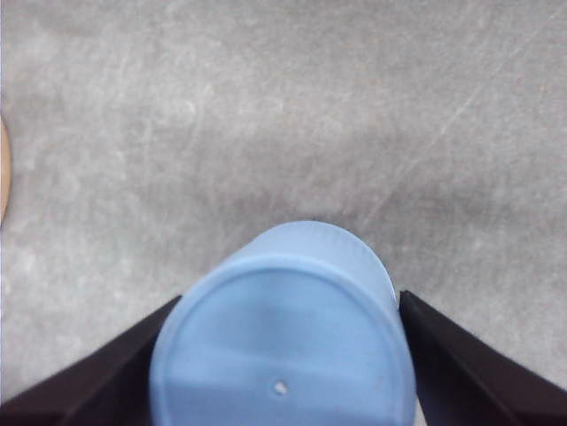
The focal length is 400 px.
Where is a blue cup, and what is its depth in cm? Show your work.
Location: (288, 336)
Endpoints: (165, 323), (400, 323)
Span in the image = 400 − 165 = 235 px
Actual span ≈ 5.2 cm
Distance = focal length × actual span ÷ span in the image = 400 × 5.2 ÷ 235 = 8.9 cm
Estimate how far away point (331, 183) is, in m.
0.194
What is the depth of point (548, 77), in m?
0.188
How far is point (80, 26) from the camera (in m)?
0.216
